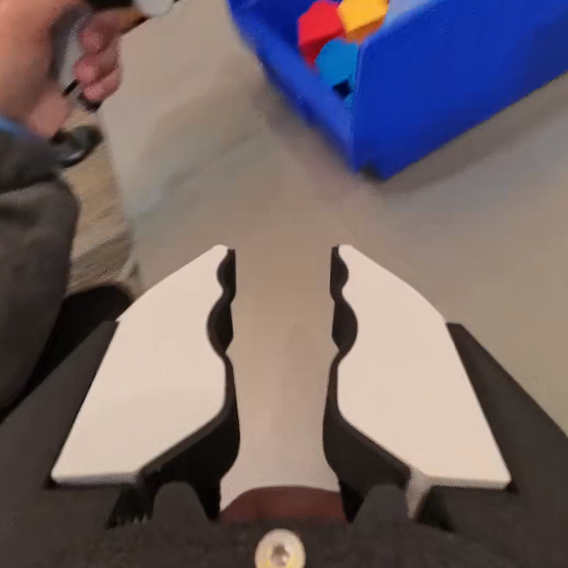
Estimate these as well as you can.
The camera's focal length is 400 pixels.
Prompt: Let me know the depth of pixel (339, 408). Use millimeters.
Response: 73 millimeters

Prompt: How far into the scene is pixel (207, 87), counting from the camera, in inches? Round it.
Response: 15 inches

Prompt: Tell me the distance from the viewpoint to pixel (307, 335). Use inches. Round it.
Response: 9 inches

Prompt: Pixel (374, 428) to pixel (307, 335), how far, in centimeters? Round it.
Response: 16 centimeters

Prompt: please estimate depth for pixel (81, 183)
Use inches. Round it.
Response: 66 inches

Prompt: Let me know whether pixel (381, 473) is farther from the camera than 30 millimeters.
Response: yes

